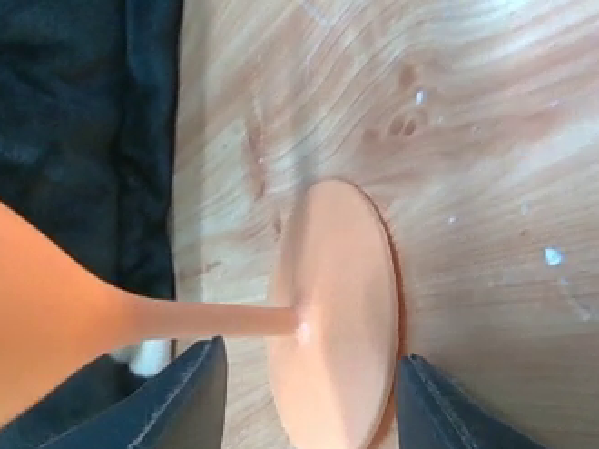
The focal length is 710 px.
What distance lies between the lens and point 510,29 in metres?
0.125

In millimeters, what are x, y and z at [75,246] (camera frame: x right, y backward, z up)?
(-96, -304, -10)

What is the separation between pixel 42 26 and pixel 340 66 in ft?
0.518

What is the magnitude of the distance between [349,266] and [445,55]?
5.8 cm

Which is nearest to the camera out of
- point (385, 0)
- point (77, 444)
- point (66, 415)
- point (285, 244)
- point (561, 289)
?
point (77, 444)

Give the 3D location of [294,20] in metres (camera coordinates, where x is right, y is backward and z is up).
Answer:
(-0.001, -0.212, 0.059)

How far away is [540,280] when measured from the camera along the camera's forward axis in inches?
4.60

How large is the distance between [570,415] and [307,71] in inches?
4.93

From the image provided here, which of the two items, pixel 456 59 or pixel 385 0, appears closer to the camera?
pixel 456 59

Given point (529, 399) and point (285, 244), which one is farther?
point (285, 244)

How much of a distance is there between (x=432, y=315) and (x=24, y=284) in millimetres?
80

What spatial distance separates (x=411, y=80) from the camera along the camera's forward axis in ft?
0.508

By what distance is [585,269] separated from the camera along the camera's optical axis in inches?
4.26

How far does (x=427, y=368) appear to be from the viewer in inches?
5.19

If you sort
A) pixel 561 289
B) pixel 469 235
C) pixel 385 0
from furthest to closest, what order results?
pixel 385 0
pixel 469 235
pixel 561 289

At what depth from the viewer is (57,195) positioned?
11.62 inches

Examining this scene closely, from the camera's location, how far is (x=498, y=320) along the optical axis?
0.415 feet

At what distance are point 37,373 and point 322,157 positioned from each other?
0.095 m

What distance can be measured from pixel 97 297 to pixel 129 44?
0.201m

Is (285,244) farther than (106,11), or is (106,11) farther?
(106,11)

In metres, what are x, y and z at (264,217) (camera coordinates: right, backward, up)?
(-0.011, -0.232, 0.002)

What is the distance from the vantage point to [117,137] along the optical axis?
325mm

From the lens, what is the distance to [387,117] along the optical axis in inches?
6.43
